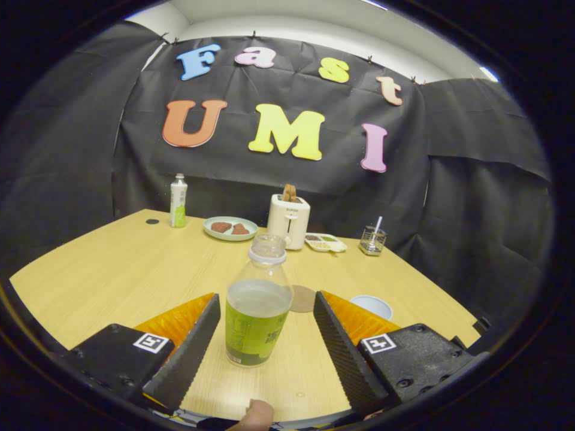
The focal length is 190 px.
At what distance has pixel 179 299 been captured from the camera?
0.846 ft

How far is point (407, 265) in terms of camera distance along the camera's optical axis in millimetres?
611

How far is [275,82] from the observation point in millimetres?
779

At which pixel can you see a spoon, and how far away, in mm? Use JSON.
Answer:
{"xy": [379, 224], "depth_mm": 730}

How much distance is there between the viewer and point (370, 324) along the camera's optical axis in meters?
0.09

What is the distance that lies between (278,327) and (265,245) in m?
0.09

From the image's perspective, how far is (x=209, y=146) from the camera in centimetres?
77.9

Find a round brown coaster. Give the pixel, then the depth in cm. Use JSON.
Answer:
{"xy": [303, 298], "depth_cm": 34.6}

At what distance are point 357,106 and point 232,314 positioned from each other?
115.5 cm

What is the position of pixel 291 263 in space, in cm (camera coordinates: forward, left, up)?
(51.1, -1.2, -15.0)

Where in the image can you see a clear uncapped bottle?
(259, 305)

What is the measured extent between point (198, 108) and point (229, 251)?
31.73 inches

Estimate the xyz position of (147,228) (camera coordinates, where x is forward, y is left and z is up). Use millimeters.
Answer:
(534, 476, -51)

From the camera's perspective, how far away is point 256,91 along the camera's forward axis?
2.538 feet

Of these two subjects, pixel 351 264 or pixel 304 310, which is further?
pixel 351 264

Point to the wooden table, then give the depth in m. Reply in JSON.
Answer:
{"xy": [128, 276], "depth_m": 0.260}

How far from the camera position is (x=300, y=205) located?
1.957ft

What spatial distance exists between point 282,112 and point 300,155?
10.76 inches

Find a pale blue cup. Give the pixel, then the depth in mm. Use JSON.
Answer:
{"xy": [372, 306], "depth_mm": 231}

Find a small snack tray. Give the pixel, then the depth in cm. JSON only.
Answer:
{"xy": [324, 241], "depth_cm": 72.4}

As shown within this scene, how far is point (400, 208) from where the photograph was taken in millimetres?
958

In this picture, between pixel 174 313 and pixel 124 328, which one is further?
pixel 174 313

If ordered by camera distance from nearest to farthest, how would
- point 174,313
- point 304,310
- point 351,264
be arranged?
point 174,313 < point 304,310 < point 351,264
